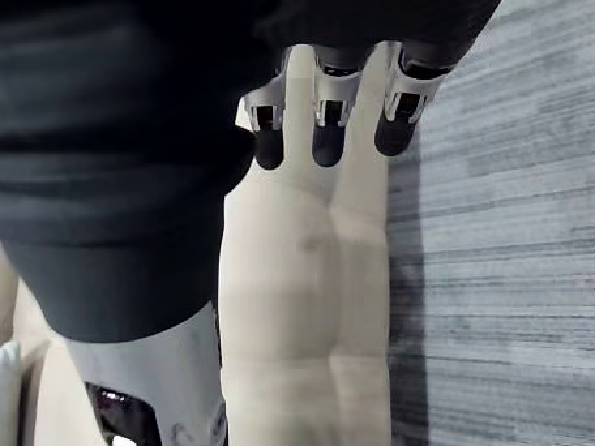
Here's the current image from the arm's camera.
The estimated depth of pixel x=568, y=51 from the camera is 0.630 m.
Pixel x=471, y=90 sits deeper in the scene than pixel x=291, y=236, by 0.263 m.
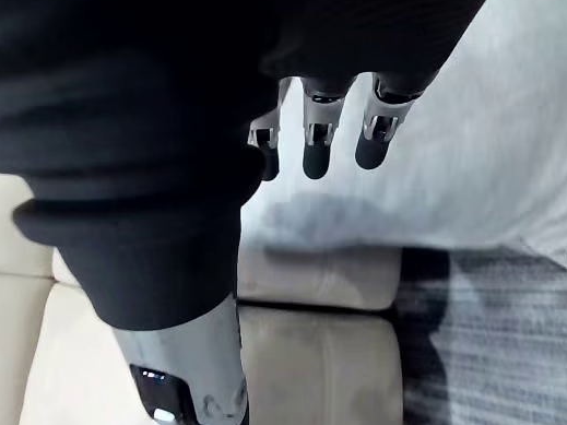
The estimated depth of pixel x=170, y=411 from the camera is 0.066 m.
Pixel x=366, y=121 sits deeper in the scene than pixel x=308, y=50, by 0.092 m.
